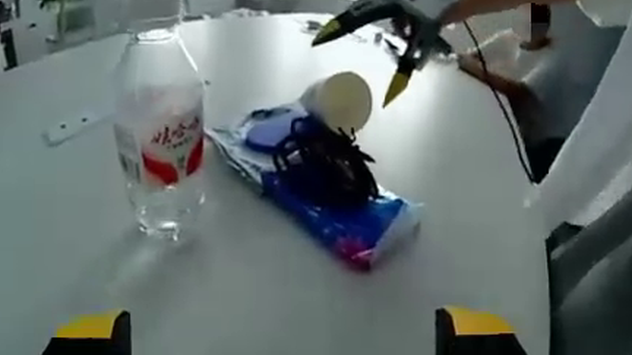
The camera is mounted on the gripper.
Prompt: Which way across the photo must the paper cup be dragged so that it reaches the bottle? Answer right or left. Answer in JSON.
Response: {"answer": "left"}

Prompt: Is the paper cup too wide to fit between gripper fingers opened all the way to 0.093 metres? Answer in JSON.
Response: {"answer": false}

Prompt: In terms of distance from the camera, is the paper cup closer or farther than the bottle? Answer in JSON.
Response: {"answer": "farther"}

